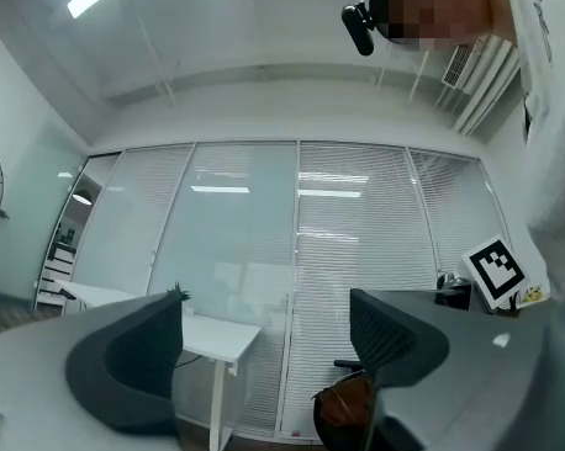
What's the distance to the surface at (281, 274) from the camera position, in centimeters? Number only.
123.3
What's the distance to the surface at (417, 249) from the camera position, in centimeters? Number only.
121.8
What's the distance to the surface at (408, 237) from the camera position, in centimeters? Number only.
125.4
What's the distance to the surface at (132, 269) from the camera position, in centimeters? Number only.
126.6
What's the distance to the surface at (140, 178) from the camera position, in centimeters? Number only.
160.0
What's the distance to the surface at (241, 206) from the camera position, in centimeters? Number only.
141.9
